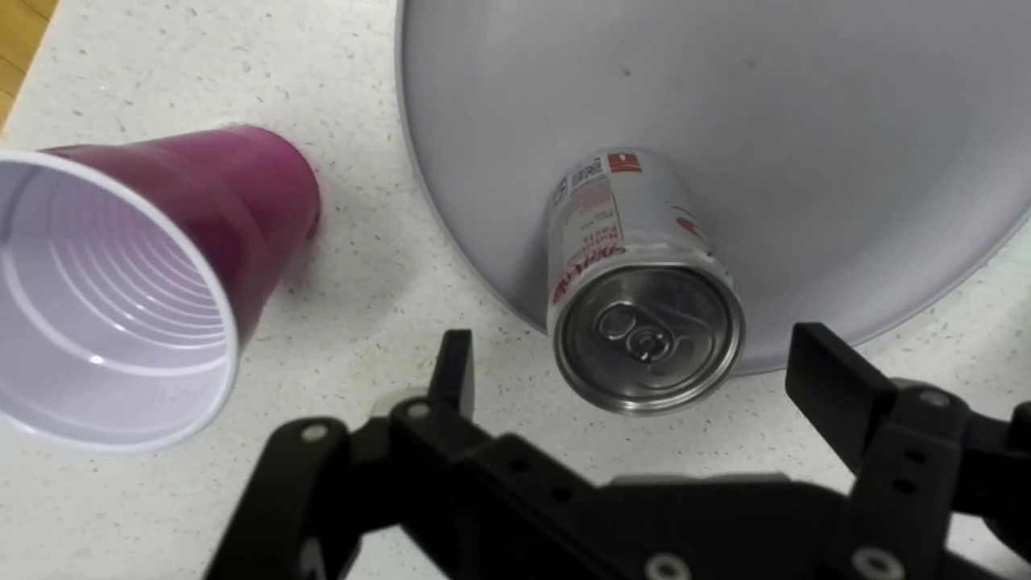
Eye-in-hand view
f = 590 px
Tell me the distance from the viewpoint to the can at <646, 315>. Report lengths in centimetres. The camera is 16.2 centimetres from the can at <646, 315>.
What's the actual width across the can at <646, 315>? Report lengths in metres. 0.048 metres wide.
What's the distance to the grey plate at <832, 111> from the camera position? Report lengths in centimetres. Close to 23.7 centimetres.
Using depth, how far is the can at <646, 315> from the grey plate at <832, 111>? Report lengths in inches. Roughly 5.6 inches in a straight line.
